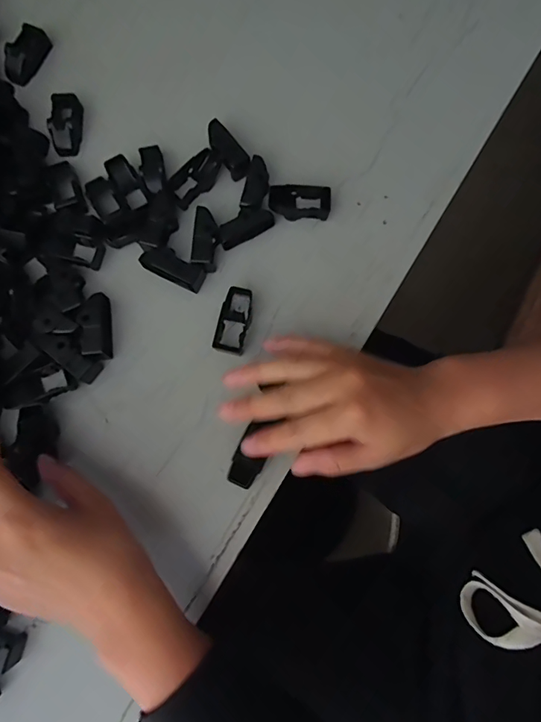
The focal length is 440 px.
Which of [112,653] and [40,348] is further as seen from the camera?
[40,348]

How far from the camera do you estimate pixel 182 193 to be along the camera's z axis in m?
0.375

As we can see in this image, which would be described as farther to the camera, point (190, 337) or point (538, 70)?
point (538, 70)

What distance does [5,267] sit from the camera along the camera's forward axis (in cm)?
34.9

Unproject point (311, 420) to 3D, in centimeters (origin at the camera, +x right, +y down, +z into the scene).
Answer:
(2.6, 3.7, 28.1)

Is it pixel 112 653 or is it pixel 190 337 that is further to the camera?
pixel 190 337

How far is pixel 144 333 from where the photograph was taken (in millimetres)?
354

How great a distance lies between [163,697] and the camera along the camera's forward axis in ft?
0.797

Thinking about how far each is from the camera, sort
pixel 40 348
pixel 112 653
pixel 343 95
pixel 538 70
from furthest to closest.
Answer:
pixel 538 70
pixel 343 95
pixel 40 348
pixel 112 653

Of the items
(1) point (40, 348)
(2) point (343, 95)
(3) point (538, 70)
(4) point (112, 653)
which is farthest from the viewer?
(3) point (538, 70)

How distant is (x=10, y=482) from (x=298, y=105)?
36.8 centimetres

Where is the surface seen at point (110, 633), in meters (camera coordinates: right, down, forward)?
(-0.089, 0.151, 0.246)

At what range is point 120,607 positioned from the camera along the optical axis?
0.808 feet

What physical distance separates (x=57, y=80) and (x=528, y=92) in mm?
1041

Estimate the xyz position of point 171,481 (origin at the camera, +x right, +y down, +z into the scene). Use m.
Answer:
(-0.074, 0.090, 0.331)

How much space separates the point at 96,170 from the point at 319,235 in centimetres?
19.7

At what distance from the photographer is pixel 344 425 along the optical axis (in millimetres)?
273

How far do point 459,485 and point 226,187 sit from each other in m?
0.356

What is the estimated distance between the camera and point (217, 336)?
336 mm

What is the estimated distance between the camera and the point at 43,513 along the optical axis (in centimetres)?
25.0

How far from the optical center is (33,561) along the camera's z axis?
9.47 inches

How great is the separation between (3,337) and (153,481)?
15.8 cm

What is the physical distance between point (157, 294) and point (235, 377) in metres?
0.112
